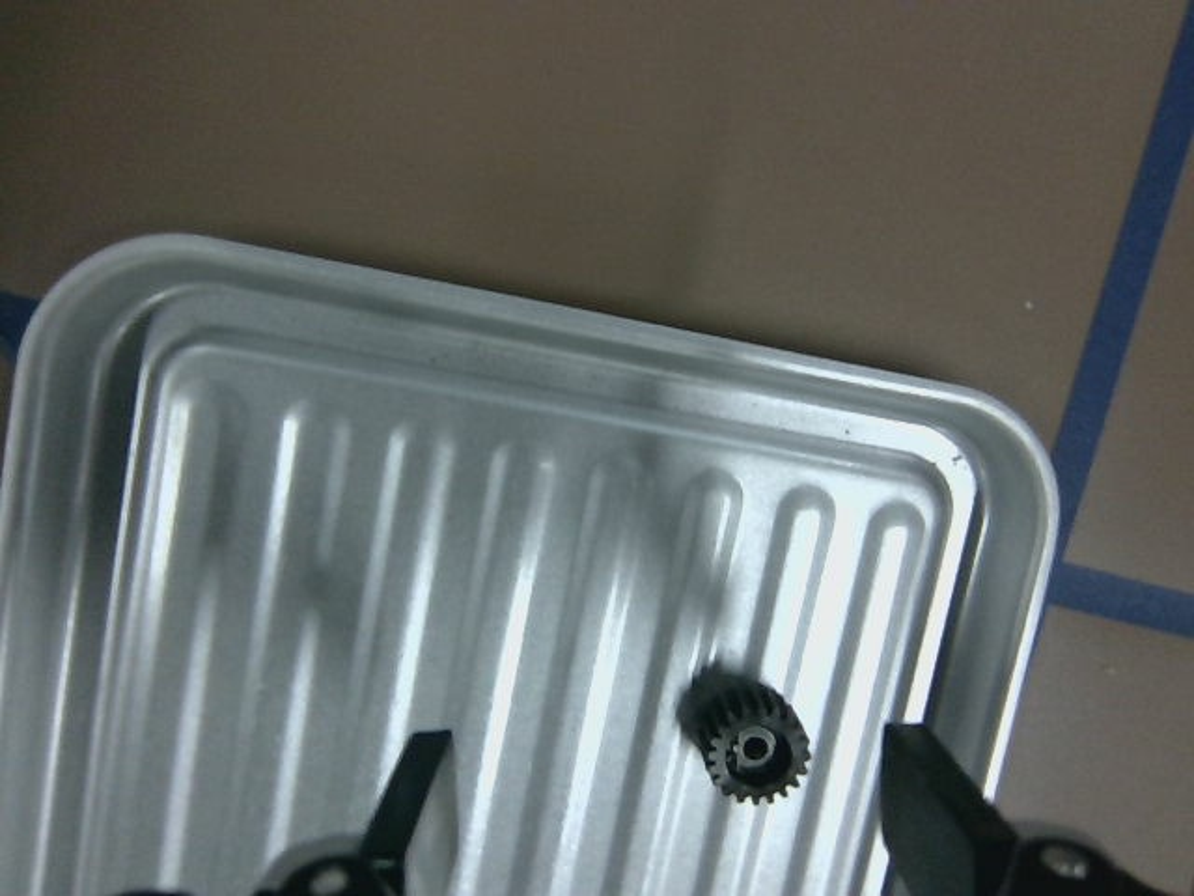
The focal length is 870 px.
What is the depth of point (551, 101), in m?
0.17
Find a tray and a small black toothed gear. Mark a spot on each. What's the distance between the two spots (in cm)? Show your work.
Tray: at (329, 512), depth: about 17.2 cm
Small black toothed gear: at (749, 736), depth: about 17.9 cm
Gap in the image plane: about 9.6 cm
Depth gap = 17.9 - 17.2 = 0.7 cm
Total distance = sqrt(gap in the image plane^2 + depth gap^2) = sqrt(9.6^2 + 0.7^2) = 9.6 cm
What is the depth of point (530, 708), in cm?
18.2
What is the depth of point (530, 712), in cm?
18.2
